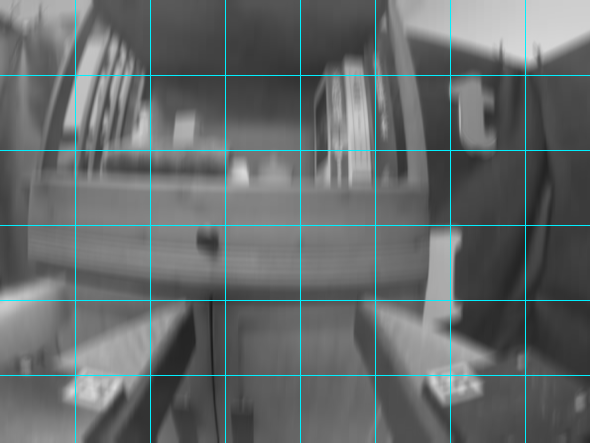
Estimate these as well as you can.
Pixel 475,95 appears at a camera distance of 103.2 cm.
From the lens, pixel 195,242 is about 34.3 cm away.
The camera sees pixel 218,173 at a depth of 38.6 cm.
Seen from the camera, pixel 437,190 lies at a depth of 104.5 cm.
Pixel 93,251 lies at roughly 32.9 cm from the camera.
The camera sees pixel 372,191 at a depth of 36.4 cm.
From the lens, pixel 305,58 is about 67.1 cm away.
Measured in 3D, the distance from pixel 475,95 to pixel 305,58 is 79.1 cm.
